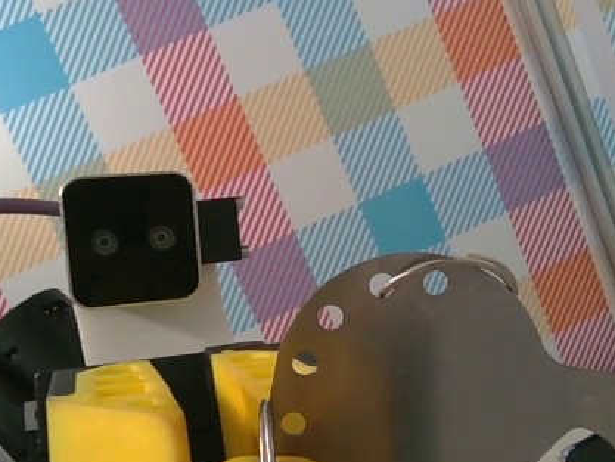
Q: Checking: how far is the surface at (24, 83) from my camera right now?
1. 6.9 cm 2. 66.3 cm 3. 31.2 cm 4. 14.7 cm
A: 2
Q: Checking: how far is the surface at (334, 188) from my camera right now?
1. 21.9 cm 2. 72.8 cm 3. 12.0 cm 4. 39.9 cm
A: 2
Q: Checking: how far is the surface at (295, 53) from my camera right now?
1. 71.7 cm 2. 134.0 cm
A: 1
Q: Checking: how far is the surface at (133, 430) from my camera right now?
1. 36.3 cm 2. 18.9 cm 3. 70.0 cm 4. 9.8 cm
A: 4
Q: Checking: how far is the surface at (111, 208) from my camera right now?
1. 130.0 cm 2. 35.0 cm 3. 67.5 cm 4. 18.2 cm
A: 4
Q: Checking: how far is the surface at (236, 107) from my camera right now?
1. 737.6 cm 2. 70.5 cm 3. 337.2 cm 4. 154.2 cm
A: 2
